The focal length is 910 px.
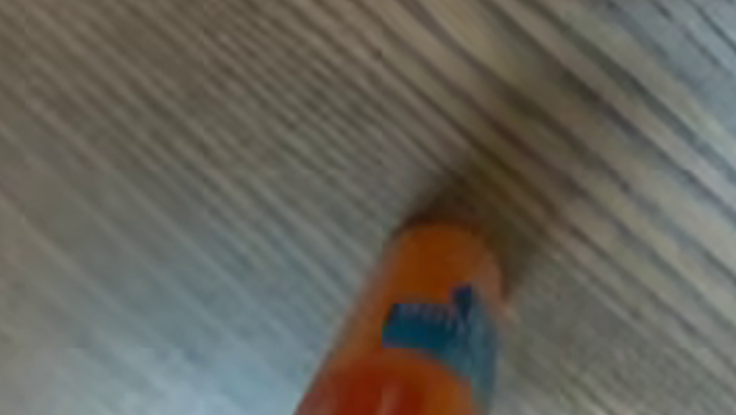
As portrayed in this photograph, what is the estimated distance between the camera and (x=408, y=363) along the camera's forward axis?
123mm

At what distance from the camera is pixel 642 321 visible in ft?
0.61

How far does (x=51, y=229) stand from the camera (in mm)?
204

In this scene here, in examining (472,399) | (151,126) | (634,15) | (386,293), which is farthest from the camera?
(151,126)

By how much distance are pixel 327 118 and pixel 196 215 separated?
36mm

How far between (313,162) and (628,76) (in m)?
0.06

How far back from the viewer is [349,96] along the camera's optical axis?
0.608 ft

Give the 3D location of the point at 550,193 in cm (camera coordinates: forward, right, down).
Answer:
(18.3, 3.7, -0.3)

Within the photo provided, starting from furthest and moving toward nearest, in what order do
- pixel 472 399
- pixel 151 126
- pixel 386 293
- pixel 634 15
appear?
1. pixel 151 126
2. pixel 634 15
3. pixel 386 293
4. pixel 472 399

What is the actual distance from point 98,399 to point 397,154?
0.304 ft

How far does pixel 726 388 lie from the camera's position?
7.30 inches

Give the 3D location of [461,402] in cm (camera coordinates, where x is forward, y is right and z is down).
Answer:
(12.1, 1.3, 2.7)

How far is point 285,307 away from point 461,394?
80 mm

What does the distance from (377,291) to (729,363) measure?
3.20 inches

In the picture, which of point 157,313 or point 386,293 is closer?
point 386,293

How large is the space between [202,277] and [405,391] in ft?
0.31

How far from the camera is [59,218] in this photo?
20.2 centimetres

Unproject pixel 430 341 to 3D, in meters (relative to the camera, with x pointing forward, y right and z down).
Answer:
(0.132, 0.009, 0.020)

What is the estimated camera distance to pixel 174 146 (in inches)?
7.64

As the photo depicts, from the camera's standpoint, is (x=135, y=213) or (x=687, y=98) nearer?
(x=687, y=98)

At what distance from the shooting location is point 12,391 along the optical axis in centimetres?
21.5

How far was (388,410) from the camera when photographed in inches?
4.32
